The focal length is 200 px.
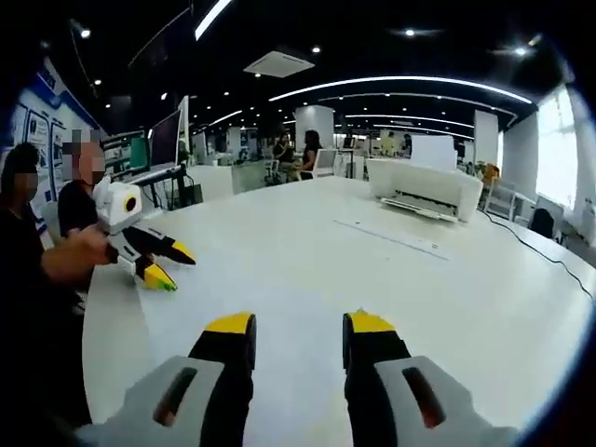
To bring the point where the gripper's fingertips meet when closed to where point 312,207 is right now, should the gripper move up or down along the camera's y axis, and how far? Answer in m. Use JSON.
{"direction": "up", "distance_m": 0.113}

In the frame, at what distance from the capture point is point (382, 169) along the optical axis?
625 mm

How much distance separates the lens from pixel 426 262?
0.971ft

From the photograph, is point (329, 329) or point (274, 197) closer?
point (329, 329)

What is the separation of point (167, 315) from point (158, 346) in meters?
0.052

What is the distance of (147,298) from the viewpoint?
208 mm

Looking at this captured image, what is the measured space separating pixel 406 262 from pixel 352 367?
11.45 inches

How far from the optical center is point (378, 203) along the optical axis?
0.634 m

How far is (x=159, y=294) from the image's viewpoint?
0.220m

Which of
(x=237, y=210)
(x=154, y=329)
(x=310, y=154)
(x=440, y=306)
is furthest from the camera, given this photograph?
(x=310, y=154)

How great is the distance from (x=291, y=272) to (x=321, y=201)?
401mm

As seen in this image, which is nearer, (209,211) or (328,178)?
(209,211)

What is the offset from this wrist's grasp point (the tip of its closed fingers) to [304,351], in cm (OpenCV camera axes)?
(-0.6, 6.6, 3.5)

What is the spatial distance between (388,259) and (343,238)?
10.8 centimetres

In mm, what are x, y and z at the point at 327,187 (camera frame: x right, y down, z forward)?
(131, -176, 877)

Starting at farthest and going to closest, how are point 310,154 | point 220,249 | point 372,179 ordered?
1. point 310,154
2. point 372,179
3. point 220,249

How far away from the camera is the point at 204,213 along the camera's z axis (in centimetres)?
55.2

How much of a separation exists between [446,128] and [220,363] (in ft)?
24.258

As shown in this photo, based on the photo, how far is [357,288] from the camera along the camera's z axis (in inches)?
9.87

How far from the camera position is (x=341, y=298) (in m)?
0.234

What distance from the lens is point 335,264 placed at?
30.8cm

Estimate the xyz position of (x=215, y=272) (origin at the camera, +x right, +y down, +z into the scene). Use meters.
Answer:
(-0.130, 0.073, 0.283)

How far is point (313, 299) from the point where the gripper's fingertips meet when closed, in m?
0.113

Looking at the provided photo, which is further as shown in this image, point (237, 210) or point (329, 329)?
point (237, 210)

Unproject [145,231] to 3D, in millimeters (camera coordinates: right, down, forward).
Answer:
(-245, 8, 245)

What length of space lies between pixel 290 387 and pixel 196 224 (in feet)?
1.485

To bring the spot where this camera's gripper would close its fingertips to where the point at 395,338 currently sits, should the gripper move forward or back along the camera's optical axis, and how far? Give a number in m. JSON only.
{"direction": "back", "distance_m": 0.053}
